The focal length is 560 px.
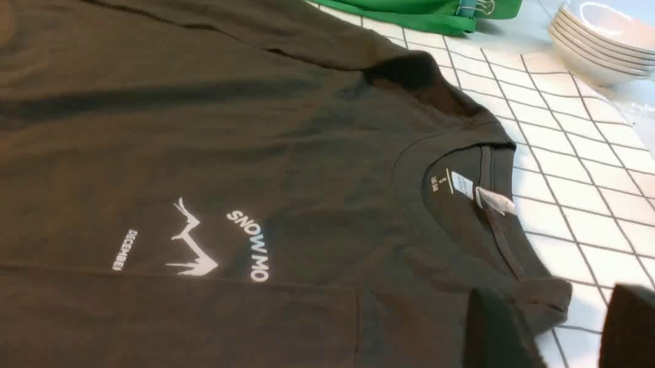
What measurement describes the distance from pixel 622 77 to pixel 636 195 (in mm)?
200

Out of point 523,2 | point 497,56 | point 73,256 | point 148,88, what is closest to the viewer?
point 73,256

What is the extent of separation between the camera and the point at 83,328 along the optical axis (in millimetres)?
248

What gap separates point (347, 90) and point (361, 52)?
60 millimetres

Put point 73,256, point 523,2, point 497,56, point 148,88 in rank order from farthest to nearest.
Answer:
1. point 523,2
2. point 497,56
3. point 148,88
4. point 73,256

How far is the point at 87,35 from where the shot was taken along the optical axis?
43.5 cm

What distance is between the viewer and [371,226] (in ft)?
1.144

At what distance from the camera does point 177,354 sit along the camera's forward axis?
0.249 metres

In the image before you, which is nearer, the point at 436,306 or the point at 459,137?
the point at 436,306

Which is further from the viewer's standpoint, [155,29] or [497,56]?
[497,56]

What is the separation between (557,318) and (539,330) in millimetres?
13

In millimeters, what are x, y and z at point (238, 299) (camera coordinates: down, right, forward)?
(57, -44, 281)

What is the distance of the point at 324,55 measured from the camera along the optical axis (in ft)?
1.638

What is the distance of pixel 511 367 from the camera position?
83mm

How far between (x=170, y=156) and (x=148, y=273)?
9.5cm

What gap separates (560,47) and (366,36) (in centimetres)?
24.3

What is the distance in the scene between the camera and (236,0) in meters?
0.523

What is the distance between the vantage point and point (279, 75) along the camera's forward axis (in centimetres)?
46.0

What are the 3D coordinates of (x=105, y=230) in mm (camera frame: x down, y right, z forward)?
(24, -113, 293)

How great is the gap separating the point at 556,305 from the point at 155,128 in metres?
0.268

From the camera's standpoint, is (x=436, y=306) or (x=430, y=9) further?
(x=430, y=9)

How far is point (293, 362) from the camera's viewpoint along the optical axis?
262 millimetres

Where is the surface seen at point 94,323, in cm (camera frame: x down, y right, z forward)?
(6.1, -10.1, 25.1)
